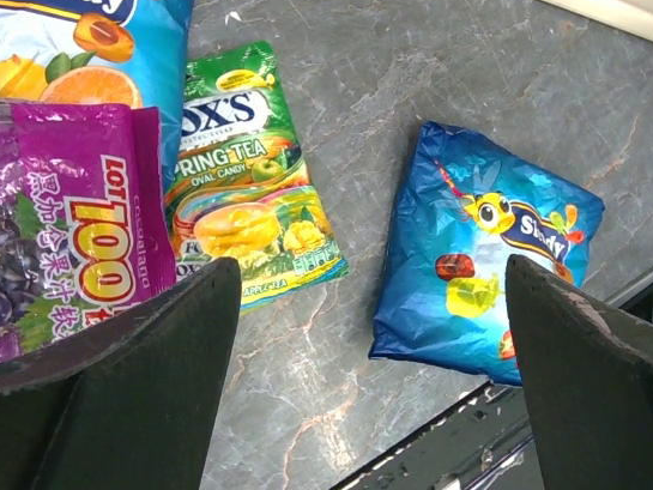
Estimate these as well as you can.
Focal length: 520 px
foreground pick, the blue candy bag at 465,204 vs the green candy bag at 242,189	the green candy bag
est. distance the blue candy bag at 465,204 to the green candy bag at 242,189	6.6 in
